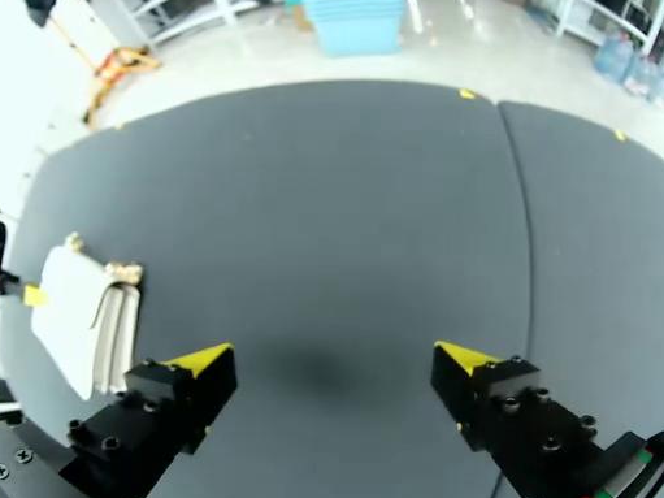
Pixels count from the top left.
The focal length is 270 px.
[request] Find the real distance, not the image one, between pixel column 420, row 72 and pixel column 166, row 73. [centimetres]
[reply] 212.8 cm
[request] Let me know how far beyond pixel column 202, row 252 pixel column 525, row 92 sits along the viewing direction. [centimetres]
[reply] 89.5 cm
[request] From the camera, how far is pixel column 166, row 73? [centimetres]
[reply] 177.9 cm
